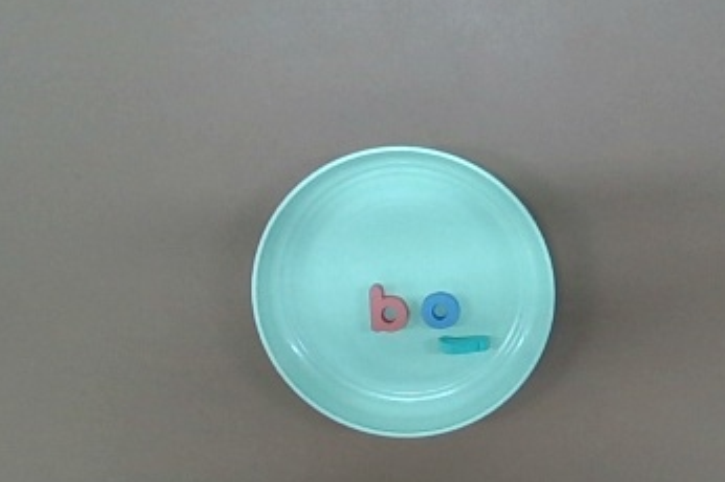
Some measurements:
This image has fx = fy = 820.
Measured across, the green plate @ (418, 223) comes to 19.8 cm.
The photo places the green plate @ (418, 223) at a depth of 54.2 cm.
